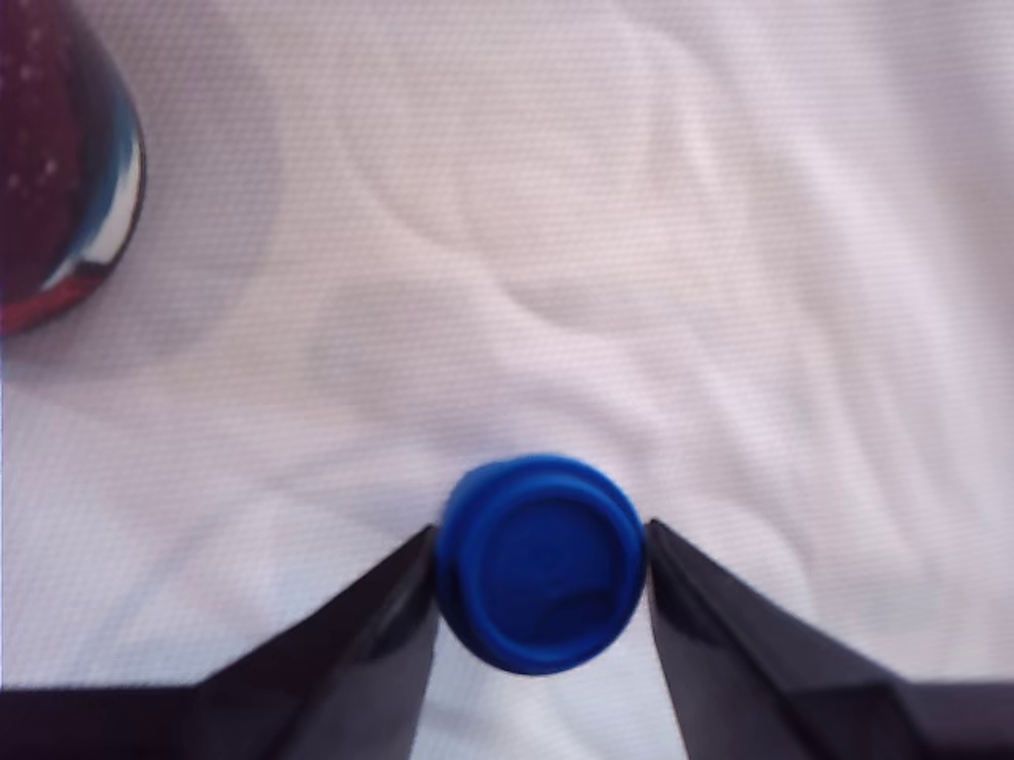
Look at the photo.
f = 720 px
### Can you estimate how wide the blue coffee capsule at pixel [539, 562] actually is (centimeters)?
3.2

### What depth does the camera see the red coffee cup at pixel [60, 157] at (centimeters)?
9.9

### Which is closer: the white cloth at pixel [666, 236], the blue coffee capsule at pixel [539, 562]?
blue coffee capsule

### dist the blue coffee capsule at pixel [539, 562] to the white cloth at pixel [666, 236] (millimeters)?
99

